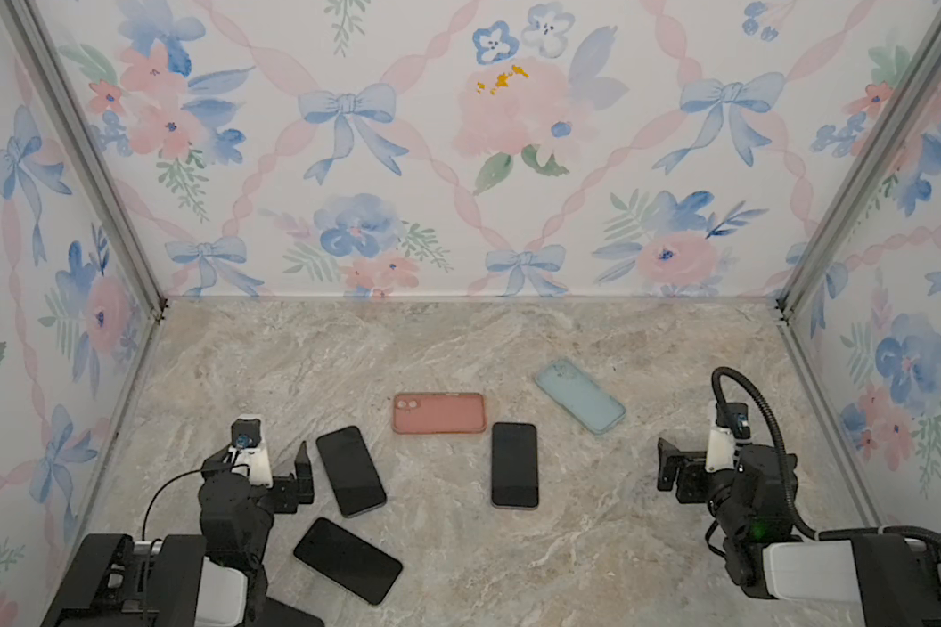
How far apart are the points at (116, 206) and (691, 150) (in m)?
0.922
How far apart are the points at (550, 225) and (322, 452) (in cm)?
54.5
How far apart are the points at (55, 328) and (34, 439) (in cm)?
16.5
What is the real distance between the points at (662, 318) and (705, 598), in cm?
51.7
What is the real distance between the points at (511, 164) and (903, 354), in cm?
65.1
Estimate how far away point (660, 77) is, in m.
0.941
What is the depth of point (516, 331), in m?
1.198
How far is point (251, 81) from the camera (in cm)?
94.8
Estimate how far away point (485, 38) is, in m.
0.912
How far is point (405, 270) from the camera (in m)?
1.221
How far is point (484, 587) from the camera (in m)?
0.898
